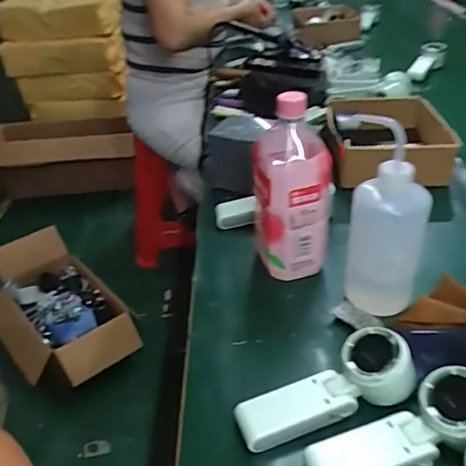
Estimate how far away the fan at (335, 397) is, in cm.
43.6
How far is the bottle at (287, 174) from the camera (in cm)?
56.8
